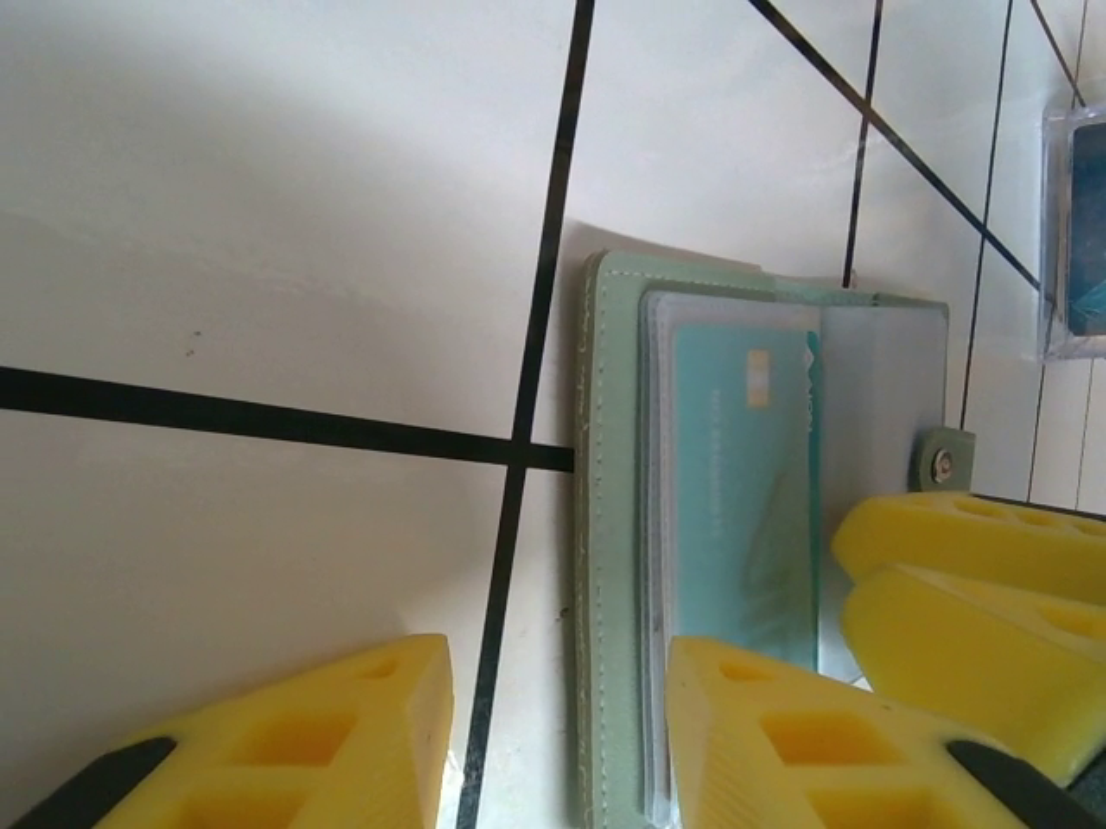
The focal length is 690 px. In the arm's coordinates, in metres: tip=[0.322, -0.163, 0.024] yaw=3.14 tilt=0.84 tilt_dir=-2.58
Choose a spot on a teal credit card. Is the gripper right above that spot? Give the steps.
Teal credit card: pixel (743, 380)
Spot straight below the gripper: (489, 636)
Offset right in the image ≈ 0.050 m
Offset up in the image ≈ 0.039 m
Image right, in the arm's axes = (cos(yaw), sin(yaw)) = (cos(3.14), sin(3.14)) = (-1.000, 0.002)
Image up, in the arm's axes = (-sin(yaw), cos(yaw)) = (-0.002, -1.000)
Move = offset right * image right + offset up * image up = 0.050 * (-1.000, 0.002) + 0.039 * (-0.002, -1.000) = (-0.050, -0.039) m
New position = tip + move = (0.322, -0.163) + (-0.050, -0.039) = (0.272, -0.202) m
Distance to move = sqrt((-0.050)^2 + (-0.039)^2) = 0.063 m
Lined up (within 0.02 m)? 0.063 >= 0.02, so no
